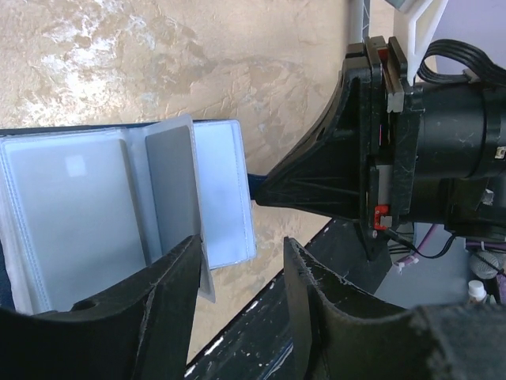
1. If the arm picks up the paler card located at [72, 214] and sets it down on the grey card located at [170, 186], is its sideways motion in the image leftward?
no
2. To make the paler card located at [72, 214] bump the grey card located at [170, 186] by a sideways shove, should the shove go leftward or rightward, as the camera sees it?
rightward
